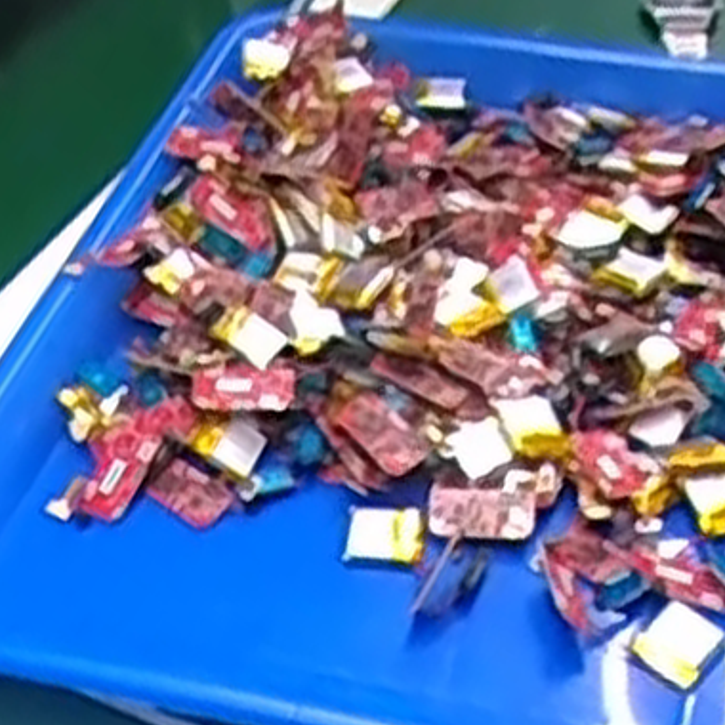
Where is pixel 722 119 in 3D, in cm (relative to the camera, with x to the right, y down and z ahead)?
(13.6, -9.2, 56.7)

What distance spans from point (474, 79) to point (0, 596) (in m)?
0.28

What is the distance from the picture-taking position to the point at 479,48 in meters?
0.58

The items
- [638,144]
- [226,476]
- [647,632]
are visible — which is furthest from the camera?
[638,144]

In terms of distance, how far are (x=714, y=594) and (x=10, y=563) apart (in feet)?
0.65

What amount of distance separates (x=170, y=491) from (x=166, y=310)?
0.245 ft

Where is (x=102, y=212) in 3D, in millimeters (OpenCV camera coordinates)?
(-88, -51, 511)

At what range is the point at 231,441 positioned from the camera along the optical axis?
45.4 centimetres

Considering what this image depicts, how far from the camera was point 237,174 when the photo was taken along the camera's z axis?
524mm

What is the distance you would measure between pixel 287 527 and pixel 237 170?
144 millimetres

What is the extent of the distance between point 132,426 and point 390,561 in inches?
3.57

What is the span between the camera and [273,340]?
1.534 feet

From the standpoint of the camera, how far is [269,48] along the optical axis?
58.1 centimetres

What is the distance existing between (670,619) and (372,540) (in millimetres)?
85

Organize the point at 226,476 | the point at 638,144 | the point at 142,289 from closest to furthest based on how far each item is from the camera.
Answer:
the point at 226,476 → the point at 142,289 → the point at 638,144

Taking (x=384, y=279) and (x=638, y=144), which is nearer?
(x=384, y=279)

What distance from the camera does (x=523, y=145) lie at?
541mm

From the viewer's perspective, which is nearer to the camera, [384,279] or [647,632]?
[647,632]

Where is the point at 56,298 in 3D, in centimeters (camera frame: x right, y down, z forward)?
(-9.7, -2.0, 47.9)

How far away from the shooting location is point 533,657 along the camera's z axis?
0.41 m

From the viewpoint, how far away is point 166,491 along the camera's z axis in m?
0.45

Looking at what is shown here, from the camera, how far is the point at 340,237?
518mm

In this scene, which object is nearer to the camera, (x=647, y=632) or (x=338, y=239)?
(x=647, y=632)
